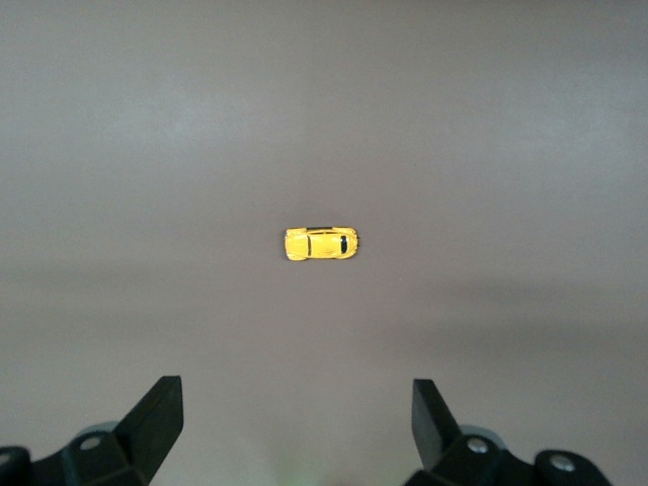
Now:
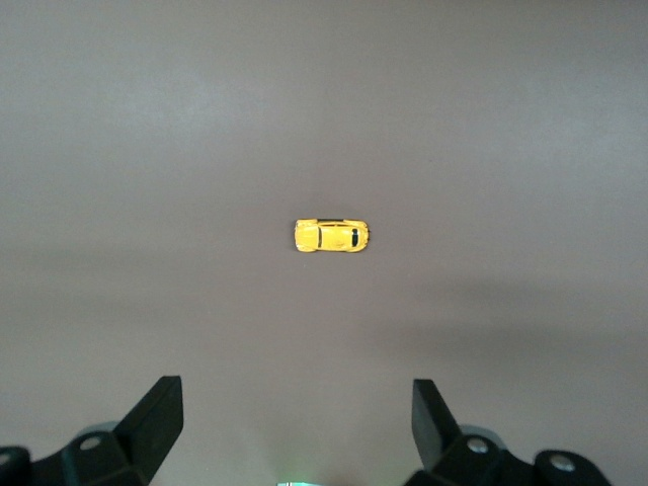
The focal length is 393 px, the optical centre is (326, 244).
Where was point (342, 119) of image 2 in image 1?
[326, 129]
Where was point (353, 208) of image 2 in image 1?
[342, 215]
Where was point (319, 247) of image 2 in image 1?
[309, 255]
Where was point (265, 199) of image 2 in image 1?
[255, 210]
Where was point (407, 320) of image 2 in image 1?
[400, 324]
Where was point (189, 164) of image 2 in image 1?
[179, 179]
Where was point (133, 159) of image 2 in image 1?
[124, 176]
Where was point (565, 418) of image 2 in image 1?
[564, 416]
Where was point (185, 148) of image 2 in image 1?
[174, 163]
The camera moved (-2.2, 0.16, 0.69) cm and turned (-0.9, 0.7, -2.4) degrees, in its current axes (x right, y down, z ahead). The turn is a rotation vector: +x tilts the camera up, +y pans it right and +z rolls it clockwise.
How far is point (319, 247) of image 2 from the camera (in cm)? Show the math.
Same point in image 1: (309, 255)
Lens distortion: small
Without the rotation = (309, 255) rotated by (0.9, -0.7, 2.4) degrees = (304, 248)
Shift in x = 304 - 319 = -15 px
Pixels from centre = 304 - 326 = -22 px
Depth = (focal length * move right - pixels from centre * move ahead) / shift = (393 * (-2.2) - (-22) * 0.69) / (-15) = (-864.6 - (-15.18)) / (-15) = -849.42 / (-15) = 56.6 cm
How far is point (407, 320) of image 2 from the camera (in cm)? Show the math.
Same point in image 1: (400, 324)
Lens distortion: small
Without the rotation = (400, 324) rotated by (0.9, -0.7, 2.4) degrees = (392, 320)
Shift in x = 392 - 407 = -15 px
Pixels from centre = 392 - 326 = 66 px
Depth = (focal length * move right - pixels from centre * move ahead) / shift = (393 * (-2.2) - 66 * 0.69) / (-15) = (-864.6 - 45.54) / (-15) = -910.14 / (-15) = 60.7 cm
